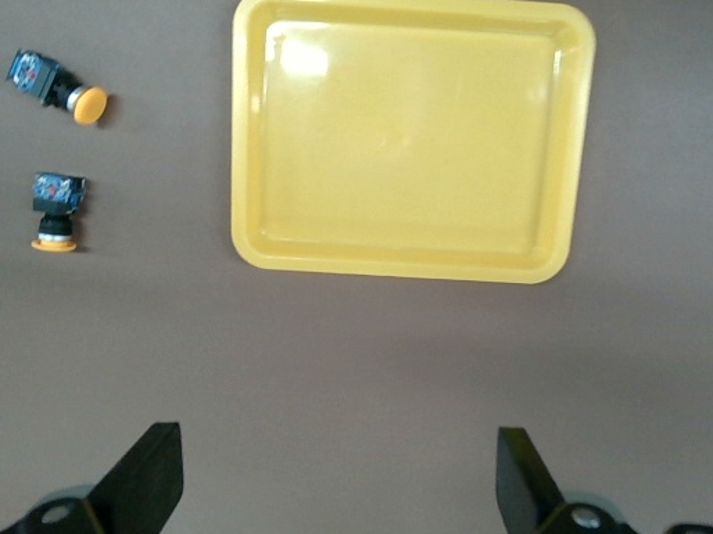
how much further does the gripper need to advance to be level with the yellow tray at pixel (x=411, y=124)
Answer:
Looks like 38.7 centimetres.
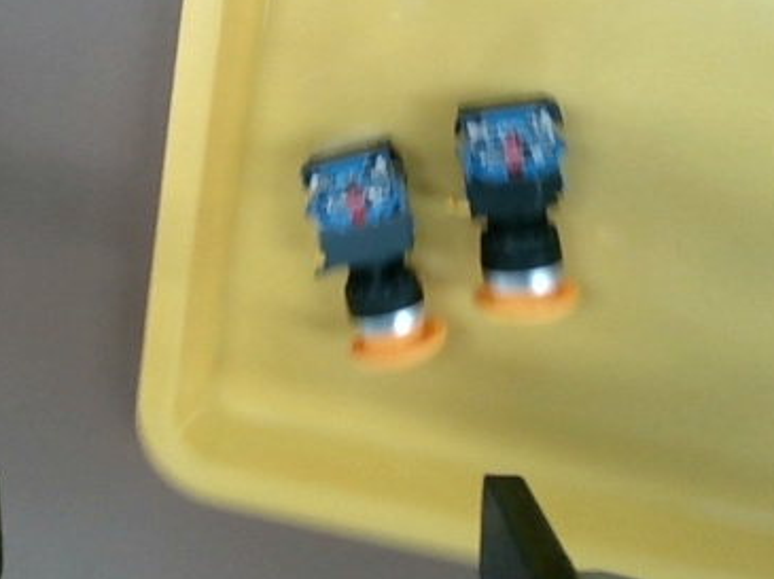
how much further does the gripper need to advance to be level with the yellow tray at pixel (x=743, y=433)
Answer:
Looks like 15.4 centimetres.
